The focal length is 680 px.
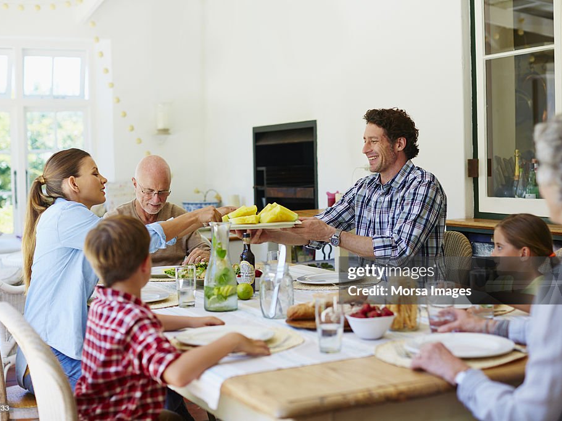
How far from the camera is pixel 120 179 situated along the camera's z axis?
681 cm

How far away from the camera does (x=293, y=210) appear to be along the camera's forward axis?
19.1 feet

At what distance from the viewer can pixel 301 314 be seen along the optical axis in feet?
5.94

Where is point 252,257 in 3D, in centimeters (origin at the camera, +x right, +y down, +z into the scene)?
(-11, 18, 256)

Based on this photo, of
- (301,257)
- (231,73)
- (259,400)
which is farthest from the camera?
(231,73)

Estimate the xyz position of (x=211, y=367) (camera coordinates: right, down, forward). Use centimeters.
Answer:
(-15, 34, 146)

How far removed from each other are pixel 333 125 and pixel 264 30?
139cm

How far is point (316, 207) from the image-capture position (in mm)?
5506

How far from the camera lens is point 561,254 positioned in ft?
8.09

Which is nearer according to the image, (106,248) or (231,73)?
(106,248)

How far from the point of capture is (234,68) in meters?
6.62

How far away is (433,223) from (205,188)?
469 cm

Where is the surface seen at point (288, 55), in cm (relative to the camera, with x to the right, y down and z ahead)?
(6, -131, 576)

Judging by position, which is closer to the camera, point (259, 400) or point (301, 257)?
point (259, 400)

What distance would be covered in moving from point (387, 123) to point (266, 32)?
132 inches

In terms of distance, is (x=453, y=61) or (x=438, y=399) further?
(x=453, y=61)

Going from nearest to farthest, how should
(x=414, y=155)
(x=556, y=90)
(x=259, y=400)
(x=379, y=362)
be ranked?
(x=259, y=400) → (x=379, y=362) → (x=414, y=155) → (x=556, y=90)

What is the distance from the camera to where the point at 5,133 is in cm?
684

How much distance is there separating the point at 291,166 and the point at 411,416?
4.62 metres

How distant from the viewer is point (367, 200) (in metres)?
3.05

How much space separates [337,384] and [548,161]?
1.89 ft

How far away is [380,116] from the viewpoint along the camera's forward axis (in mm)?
3005

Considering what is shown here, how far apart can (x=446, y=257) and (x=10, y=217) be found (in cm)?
522
